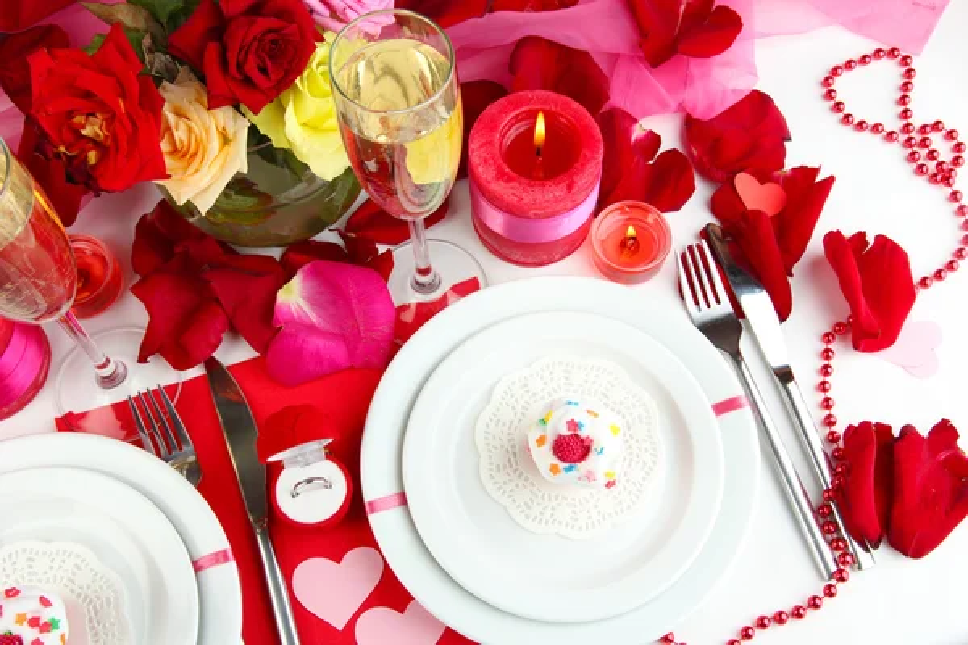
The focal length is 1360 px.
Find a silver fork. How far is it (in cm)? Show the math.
Position in the image: (728, 339)
Edge pixels: (686, 249), (831, 574)
Size in the image = √((831 - 686)² + (574 - 249)²) = 356 px
Actual size ≈ 21.7 cm
Distance = focal length × actual size / size in the image = 1360 × 21.7 / 356 = 82.9 cm
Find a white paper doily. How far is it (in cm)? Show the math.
Position in the image: (521, 470)
Edge pixels: (478, 452), (659, 441)
Size in the image = √((659 - 478)² + (452 - 441)²) = 181 px
Actual size ≈ 10.3 cm
Distance = focal length × actual size / size in the image = 1360 × 10.3 / 181 = 77.4 cm
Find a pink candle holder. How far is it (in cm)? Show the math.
Position in the image: (534, 176)
Edge pixels: (528, 265), (541, 91)
Size in the image = √((541 - 528)² + (265 - 91)²) = 174 px
Actual size ≈ 10.6 cm
Distance = focal length × actual size / size in the image = 1360 × 10.6 / 174 = 82.9 cm
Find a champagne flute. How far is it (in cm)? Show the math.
Position in the image: (404, 136)
Edge pixels: (381, 13), (433, 297)
Size in the image = √((433 - 381)² + (297 - 13)²) = 289 px
Actual size ≈ 15.5 cm
Distance = focal length × actual size / size in the image = 1360 × 15.5 / 289 = 72.9 cm
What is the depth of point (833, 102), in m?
0.91
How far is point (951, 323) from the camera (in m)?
0.84
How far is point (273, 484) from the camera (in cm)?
77.9
